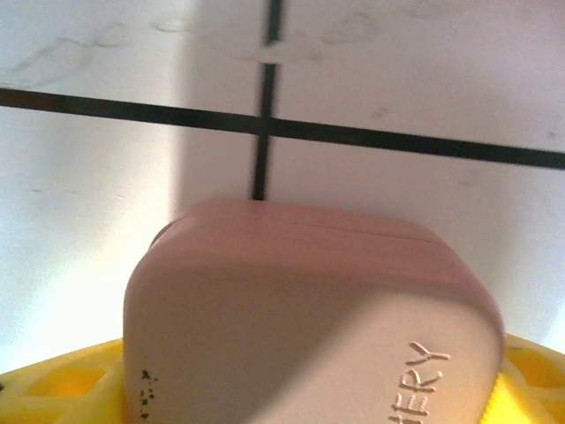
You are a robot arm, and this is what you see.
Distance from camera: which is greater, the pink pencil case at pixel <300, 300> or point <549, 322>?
point <549, 322>
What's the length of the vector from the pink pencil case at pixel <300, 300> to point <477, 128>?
2.2 inches
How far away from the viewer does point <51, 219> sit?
3.4 inches
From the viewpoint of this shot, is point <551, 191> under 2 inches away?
no
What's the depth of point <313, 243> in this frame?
2.4 inches
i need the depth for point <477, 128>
3.0 inches
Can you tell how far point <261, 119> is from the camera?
3.0 inches
